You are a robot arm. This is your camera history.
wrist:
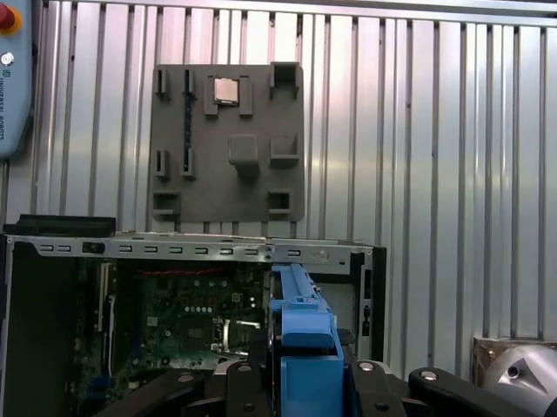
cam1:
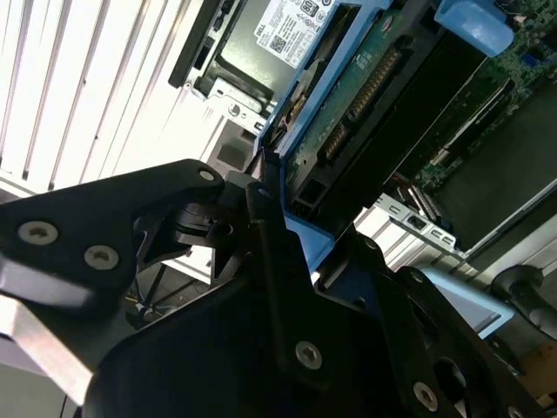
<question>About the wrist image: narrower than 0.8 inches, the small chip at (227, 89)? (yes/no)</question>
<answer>No</answer>
